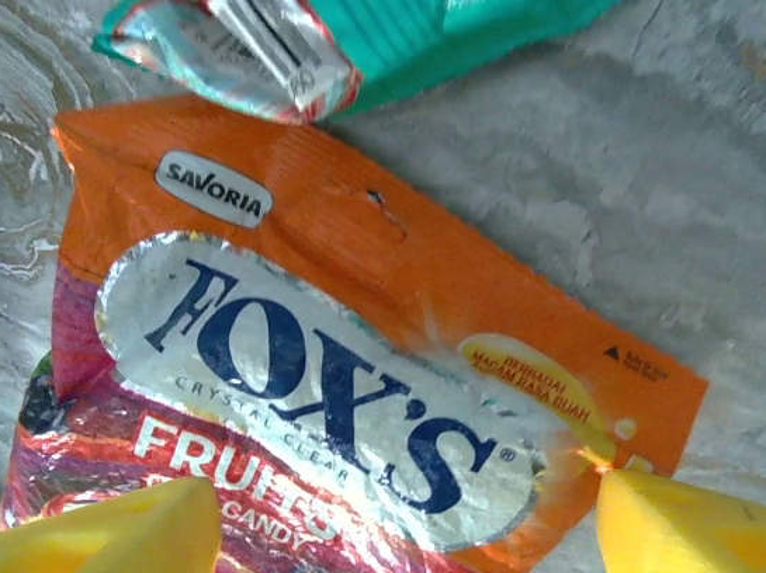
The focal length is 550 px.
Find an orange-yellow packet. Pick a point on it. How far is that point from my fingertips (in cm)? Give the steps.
Where the fingertips would meet: pixel (408, 500), depth ≈ 9.3 cm
Orange-yellow packet: pixel (283, 327), depth ≈ 9.9 cm
Ahead = object depth - fingertip depth = 9.9 - 9.3 = 0.6 cm
Right of the fingertips ≈ -2.2 cm
Down from the fingertips ≈ -2.9 cm
Distance = √(ahead² + right² + down²) = √(0.6² + (-2.2)² + (-2.9)²) = 3.7 cm
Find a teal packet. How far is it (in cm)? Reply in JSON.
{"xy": [286, 38], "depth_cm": 7.5}
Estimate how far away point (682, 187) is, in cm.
9.5
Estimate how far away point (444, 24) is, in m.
0.076
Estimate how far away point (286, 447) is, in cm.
10.2
